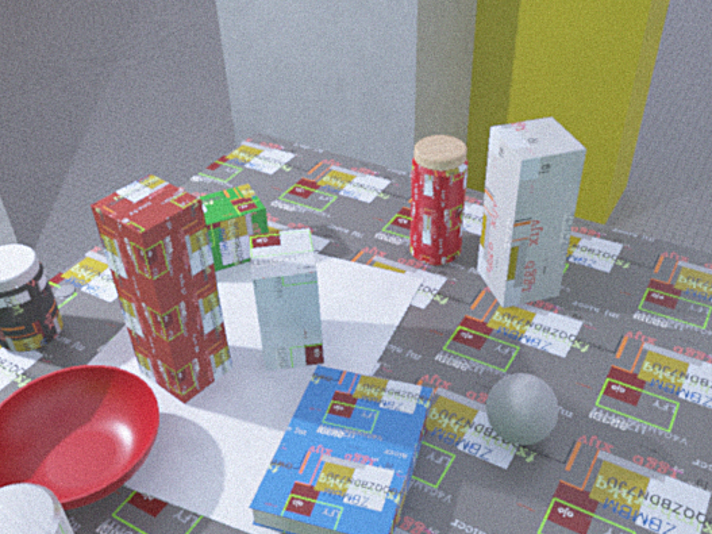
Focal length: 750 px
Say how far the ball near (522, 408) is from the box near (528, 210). 225 mm
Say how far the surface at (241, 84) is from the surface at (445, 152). 1231 mm
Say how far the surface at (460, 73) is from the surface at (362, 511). 1485 mm
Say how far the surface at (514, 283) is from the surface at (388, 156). 1044 mm
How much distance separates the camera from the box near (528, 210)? 798 mm
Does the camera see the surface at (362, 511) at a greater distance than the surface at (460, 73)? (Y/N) N
